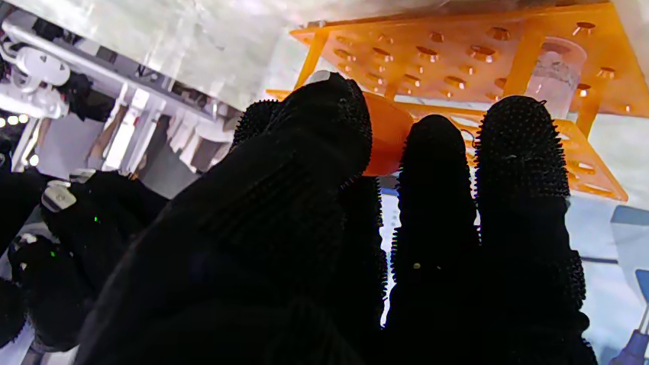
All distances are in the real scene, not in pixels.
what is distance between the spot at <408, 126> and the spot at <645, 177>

Close to 0.310 metres.

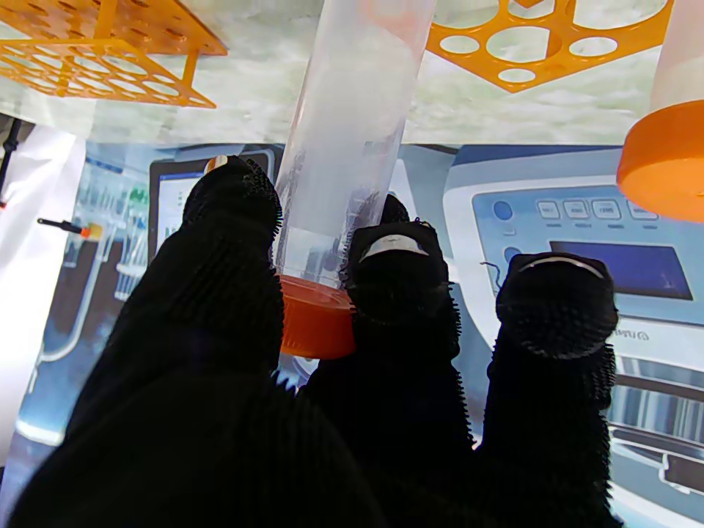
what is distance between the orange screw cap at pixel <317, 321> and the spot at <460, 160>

Close to 0.582 metres.

